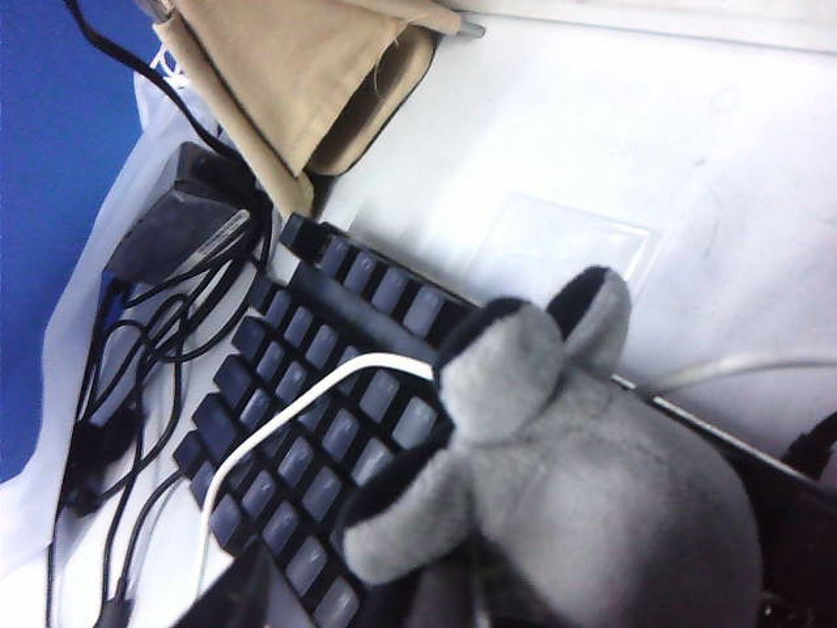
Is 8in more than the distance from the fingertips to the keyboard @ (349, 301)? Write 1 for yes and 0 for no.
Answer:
1
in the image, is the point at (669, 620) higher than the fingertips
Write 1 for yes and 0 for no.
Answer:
0
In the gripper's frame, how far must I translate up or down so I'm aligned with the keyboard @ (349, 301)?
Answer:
down 1.3in
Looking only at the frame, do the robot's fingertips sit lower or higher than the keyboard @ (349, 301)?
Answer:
lower
